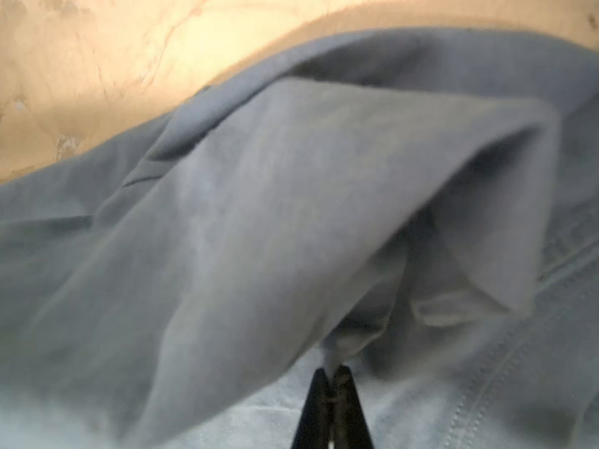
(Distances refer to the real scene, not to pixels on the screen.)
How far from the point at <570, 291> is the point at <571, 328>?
Approx. 1.1 cm
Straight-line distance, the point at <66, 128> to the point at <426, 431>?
Approx. 22.8 cm
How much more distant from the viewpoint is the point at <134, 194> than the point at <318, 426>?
Approx. 7.0 cm
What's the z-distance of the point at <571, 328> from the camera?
Approx. 8.2 cm
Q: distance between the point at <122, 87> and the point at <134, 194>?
Approx. 6.0 cm
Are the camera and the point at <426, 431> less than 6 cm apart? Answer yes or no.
No
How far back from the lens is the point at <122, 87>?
Approx. 16.0 cm
